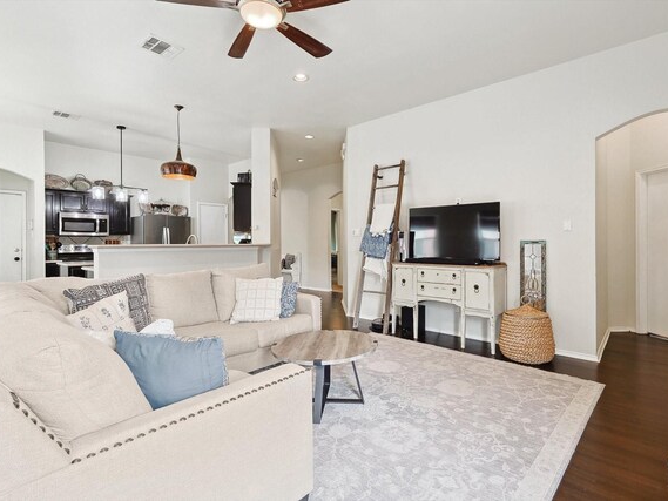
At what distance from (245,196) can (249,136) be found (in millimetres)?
1072

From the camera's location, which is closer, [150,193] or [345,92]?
[345,92]

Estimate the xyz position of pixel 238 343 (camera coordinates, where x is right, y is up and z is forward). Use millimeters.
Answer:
(-719, -706, 2637)

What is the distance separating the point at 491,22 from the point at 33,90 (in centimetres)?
503

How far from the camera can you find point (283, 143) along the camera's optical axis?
6277mm

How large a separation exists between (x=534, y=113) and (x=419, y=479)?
12.0ft

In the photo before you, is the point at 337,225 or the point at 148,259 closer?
the point at 148,259

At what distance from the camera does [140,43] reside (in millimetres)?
3132

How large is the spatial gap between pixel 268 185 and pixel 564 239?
156 inches

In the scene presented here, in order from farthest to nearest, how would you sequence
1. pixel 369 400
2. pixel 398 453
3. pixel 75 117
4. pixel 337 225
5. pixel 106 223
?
1. pixel 337 225
2. pixel 106 223
3. pixel 75 117
4. pixel 369 400
5. pixel 398 453

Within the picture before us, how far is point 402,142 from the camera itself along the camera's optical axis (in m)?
4.73

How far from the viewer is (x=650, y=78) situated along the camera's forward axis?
298 centimetres

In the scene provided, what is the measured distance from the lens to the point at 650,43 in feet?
9.76

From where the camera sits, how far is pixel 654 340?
390cm

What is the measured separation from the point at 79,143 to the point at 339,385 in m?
6.66

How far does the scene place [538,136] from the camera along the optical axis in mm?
3594

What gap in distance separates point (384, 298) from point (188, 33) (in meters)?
3.75

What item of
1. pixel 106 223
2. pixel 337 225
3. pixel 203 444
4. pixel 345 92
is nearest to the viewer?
pixel 203 444

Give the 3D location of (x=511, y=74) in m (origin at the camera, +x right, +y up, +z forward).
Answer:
(1.91, 1.89, 3.66)

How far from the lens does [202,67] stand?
3.56 metres

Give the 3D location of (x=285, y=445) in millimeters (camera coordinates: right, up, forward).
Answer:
(-174, -711, 1261)

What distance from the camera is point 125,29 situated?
2.92 meters

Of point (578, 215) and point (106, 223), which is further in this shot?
point (106, 223)
